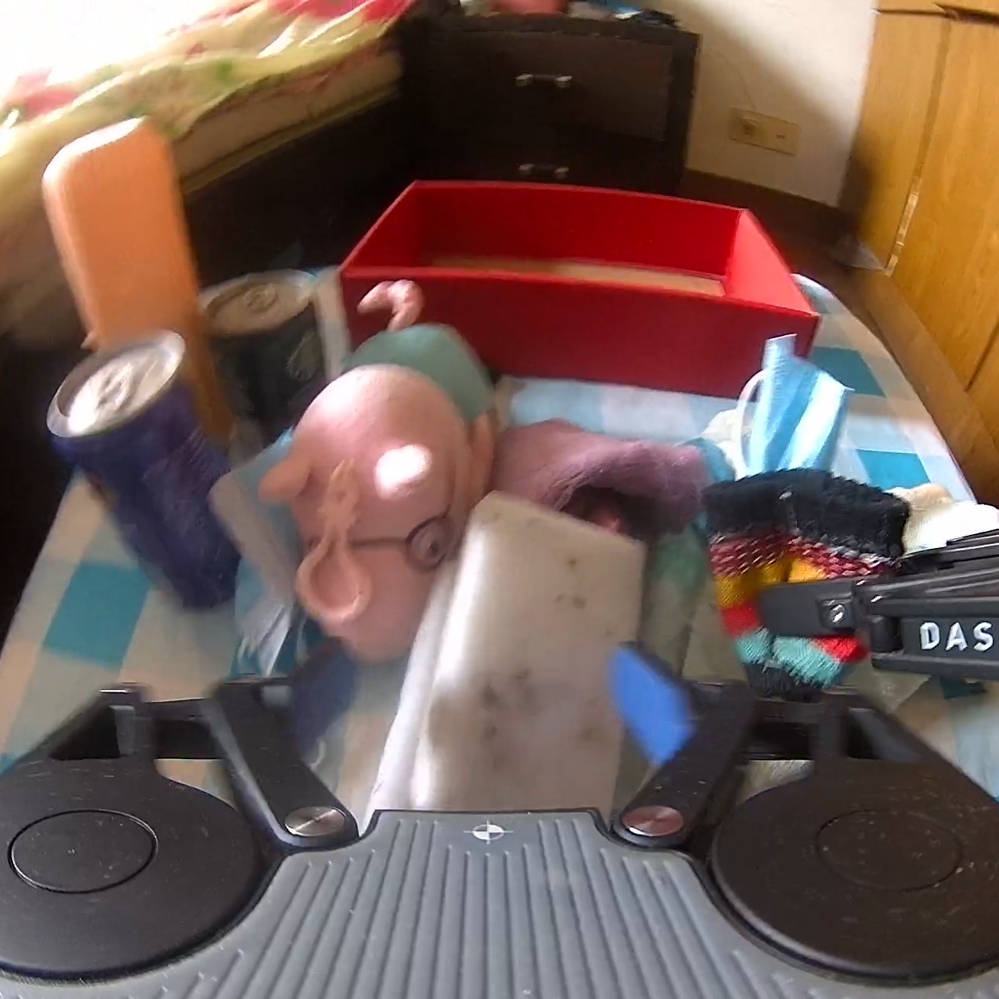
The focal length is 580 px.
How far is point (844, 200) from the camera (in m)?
1.05
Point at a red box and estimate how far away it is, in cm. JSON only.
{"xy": [559, 282], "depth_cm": 29.0}
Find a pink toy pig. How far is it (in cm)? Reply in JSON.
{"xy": [375, 476], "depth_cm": 17.9}
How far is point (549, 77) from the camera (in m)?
0.80
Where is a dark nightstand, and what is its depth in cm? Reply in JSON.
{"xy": [559, 98], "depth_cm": 83.4}
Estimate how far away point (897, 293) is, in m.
0.83
